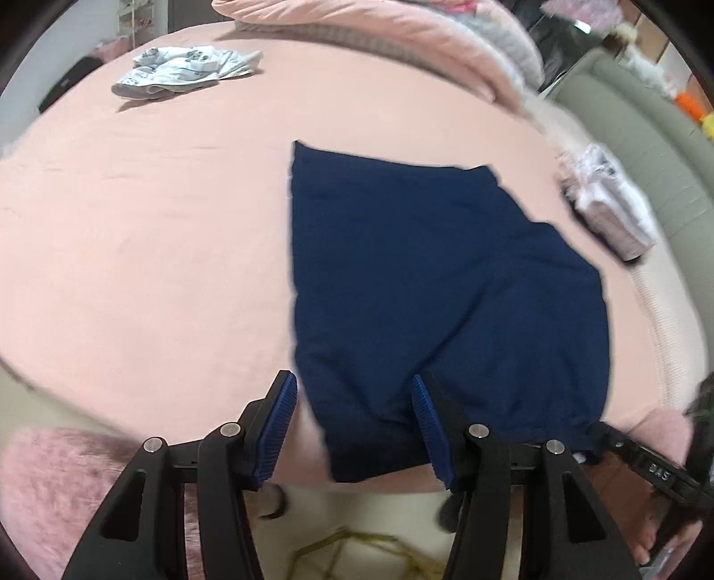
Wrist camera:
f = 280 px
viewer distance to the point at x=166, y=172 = 9 inches.
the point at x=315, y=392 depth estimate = 6 inches.
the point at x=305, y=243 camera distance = 8 inches.
